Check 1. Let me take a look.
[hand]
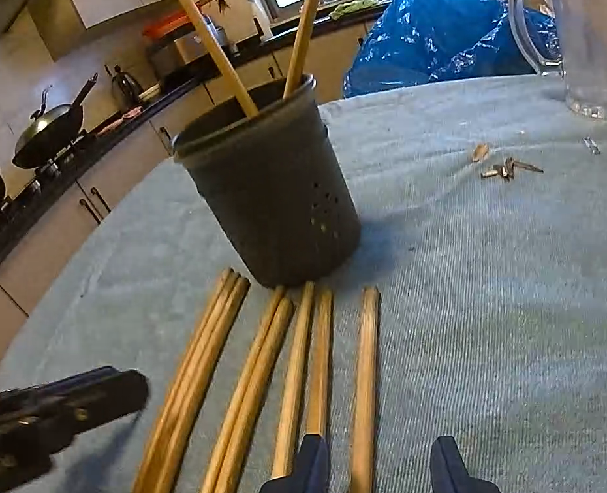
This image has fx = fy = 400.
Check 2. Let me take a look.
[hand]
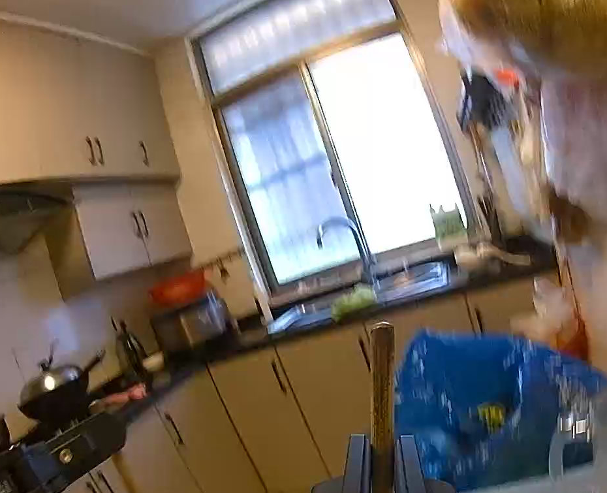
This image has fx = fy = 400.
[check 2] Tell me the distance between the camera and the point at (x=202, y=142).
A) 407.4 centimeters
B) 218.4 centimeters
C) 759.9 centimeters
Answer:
B)
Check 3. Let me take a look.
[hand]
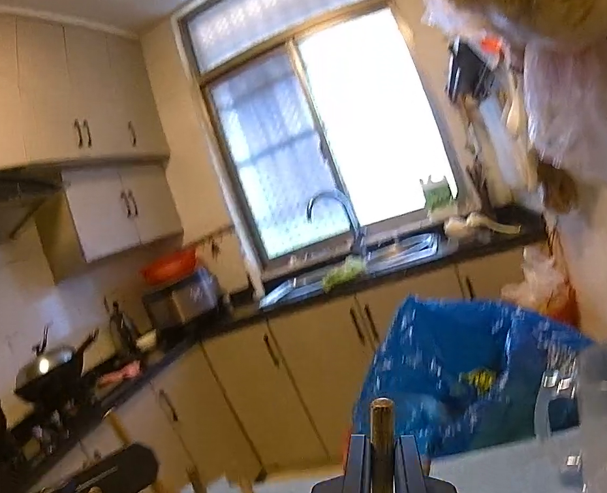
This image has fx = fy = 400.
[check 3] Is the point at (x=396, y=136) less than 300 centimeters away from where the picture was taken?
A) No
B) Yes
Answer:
B)
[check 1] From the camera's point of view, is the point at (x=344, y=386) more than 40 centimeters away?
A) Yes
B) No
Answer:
B)
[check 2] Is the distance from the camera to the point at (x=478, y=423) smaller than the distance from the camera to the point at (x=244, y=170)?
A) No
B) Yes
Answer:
B)
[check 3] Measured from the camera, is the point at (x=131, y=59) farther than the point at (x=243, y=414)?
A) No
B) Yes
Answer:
B)
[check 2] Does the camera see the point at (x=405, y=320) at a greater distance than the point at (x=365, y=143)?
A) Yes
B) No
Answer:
B)
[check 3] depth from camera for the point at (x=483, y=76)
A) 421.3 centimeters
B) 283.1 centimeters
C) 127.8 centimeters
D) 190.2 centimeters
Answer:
C)
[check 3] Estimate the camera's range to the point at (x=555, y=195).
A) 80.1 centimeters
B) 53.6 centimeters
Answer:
A)
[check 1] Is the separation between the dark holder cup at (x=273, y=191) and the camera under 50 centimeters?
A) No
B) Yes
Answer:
B)
